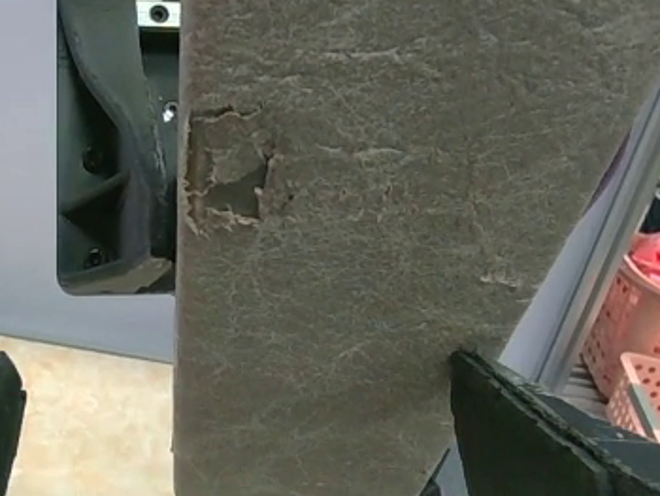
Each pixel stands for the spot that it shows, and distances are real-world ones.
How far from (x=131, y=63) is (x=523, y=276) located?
0.112 m

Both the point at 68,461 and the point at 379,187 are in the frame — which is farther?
the point at 68,461

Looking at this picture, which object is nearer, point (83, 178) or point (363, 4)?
point (363, 4)

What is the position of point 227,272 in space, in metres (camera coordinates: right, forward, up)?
(-0.017, 0.121, -0.004)

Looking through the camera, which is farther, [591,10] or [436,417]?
[436,417]

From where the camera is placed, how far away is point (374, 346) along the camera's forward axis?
0.457 feet

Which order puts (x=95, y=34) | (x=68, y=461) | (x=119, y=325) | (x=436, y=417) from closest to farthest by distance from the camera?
(x=436, y=417) → (x=95, y=34) → (x=68, y=461) → (x=119, y=325)

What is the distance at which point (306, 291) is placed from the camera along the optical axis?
4.98 inches

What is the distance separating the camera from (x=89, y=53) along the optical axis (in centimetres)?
18.4

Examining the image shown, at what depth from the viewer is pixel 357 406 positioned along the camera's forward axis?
6.01 inches

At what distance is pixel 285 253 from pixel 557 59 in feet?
0.158

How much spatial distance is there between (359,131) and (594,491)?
0.055 metres

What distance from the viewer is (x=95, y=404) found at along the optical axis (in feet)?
2.454

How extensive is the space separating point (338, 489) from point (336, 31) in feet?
0.388

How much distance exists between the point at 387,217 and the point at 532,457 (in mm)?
41

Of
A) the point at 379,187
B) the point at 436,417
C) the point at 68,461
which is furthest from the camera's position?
the point at 68,461

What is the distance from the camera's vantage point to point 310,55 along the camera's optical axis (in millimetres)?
95

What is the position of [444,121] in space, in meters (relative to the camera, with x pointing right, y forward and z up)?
(0.015, 0.105, 0.017)

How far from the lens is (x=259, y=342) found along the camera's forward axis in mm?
135

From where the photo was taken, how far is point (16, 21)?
2.397ft

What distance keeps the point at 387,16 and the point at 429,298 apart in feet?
0.181

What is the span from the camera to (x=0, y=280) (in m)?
0.858

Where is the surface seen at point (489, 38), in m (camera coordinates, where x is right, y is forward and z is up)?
(0.020, 0.097, 0.026)
